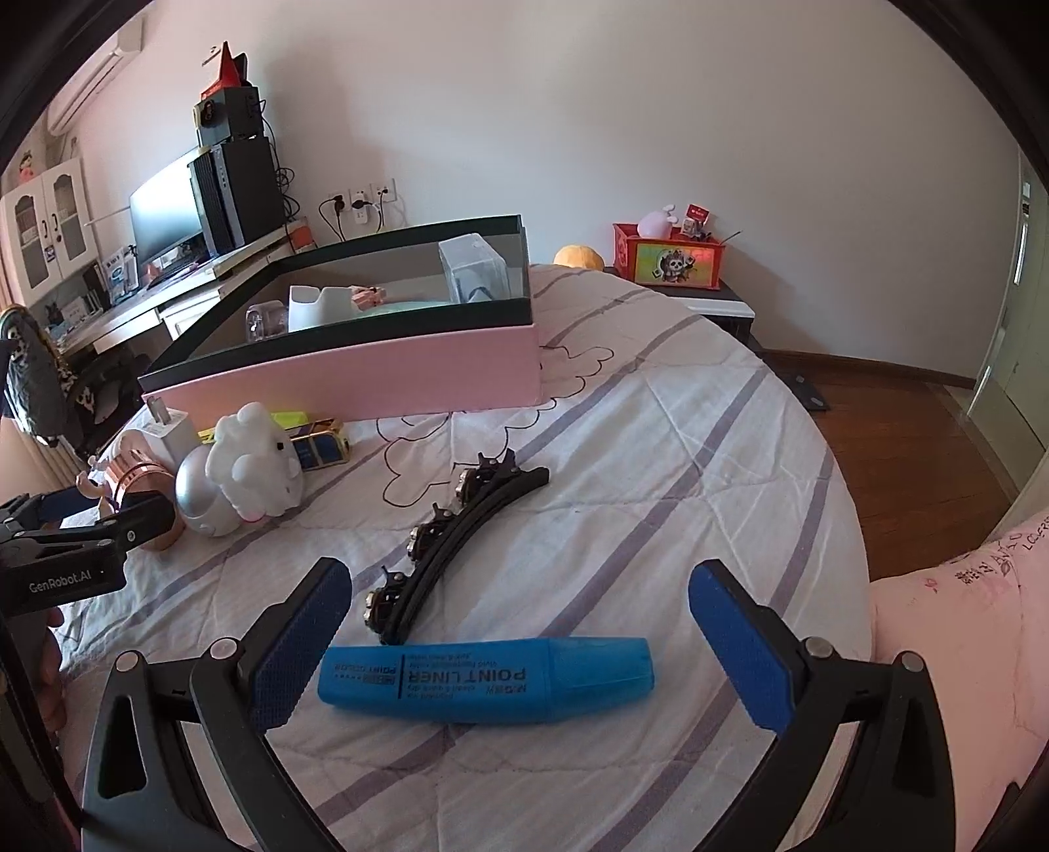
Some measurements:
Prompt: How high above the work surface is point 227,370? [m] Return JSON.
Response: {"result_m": 0.047}

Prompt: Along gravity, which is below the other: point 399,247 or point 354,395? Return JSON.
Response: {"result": "point 354,395"}

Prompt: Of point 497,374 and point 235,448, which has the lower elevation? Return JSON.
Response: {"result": "point 497,374"}

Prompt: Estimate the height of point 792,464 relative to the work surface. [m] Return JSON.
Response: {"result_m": 0.000}

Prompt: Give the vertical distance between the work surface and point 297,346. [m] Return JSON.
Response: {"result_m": 0.051}

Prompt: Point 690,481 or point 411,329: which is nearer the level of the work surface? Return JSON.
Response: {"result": "point 690,481"}

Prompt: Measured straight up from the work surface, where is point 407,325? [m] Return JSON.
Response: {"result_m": 0.051}

